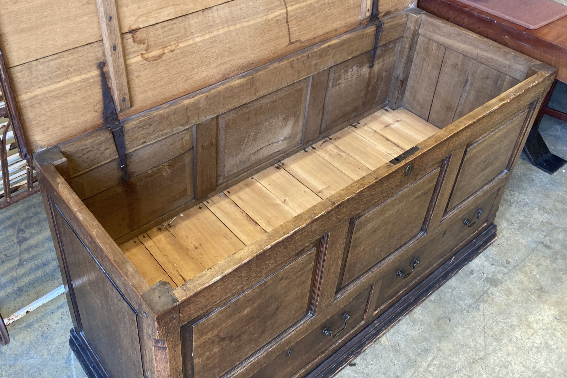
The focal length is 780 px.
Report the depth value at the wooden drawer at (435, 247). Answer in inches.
84.6 in
